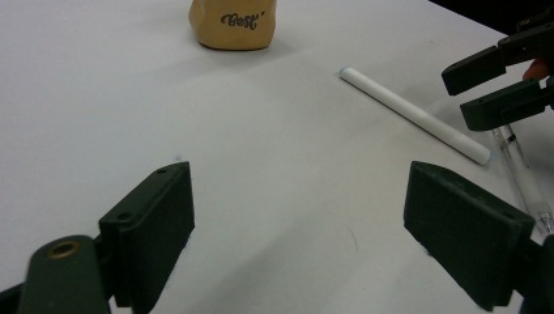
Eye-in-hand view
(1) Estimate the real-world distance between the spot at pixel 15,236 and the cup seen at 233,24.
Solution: 215 millimeters
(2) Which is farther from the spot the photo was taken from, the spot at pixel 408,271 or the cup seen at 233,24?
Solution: The cup seen at 233,24
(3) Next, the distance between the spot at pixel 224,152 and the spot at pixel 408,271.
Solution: 132 millimeters
